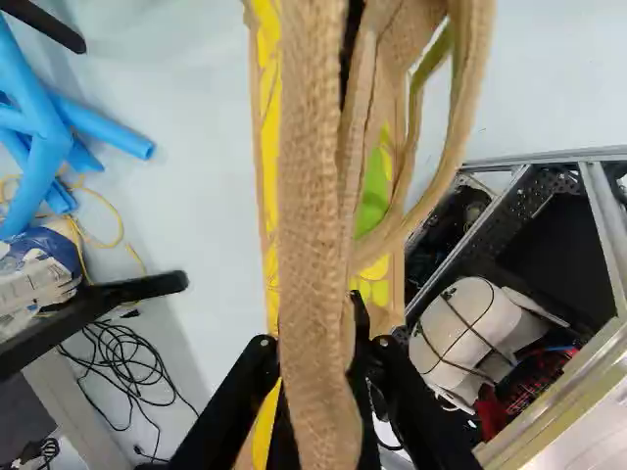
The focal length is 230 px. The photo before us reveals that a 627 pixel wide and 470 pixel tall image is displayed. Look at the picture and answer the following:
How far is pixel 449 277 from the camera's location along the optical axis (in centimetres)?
39.8

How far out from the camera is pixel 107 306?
675 millimetres

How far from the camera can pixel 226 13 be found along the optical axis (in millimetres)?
574

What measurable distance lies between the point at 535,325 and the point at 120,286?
3.234ft

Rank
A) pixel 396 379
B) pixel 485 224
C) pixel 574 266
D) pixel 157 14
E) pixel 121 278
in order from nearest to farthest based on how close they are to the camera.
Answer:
1. pixel 396 379
2. pixel 574 266
3. pixel 485 224
4. pixel 157 14
5. pixel 121 278

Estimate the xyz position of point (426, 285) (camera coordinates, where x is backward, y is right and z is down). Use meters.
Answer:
(-0.420, 0.187, 0.074)

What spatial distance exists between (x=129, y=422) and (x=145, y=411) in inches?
4.47

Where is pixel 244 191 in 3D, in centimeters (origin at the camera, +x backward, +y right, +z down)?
(-68.8, -22.8, -15.5)

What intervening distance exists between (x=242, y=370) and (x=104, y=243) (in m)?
0.92

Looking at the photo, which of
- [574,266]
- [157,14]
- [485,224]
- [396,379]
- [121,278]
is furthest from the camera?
[121,278]

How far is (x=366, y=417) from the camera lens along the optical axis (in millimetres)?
90

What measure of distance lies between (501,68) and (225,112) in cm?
72.9

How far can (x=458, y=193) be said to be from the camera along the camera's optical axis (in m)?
0.56

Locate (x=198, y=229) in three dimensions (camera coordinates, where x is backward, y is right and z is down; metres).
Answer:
(-0.722, -0.382, -0.045)

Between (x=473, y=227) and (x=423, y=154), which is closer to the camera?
(x=473, y=227)

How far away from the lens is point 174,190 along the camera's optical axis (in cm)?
69.3

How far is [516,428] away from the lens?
197 mm

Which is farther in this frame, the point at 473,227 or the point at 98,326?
the point at 98,326

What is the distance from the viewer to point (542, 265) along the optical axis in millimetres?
315

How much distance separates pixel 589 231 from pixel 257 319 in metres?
0.81

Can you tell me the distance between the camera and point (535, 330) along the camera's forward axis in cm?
28.5

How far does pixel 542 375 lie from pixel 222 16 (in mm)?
940

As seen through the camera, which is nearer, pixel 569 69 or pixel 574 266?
pixel 574 266
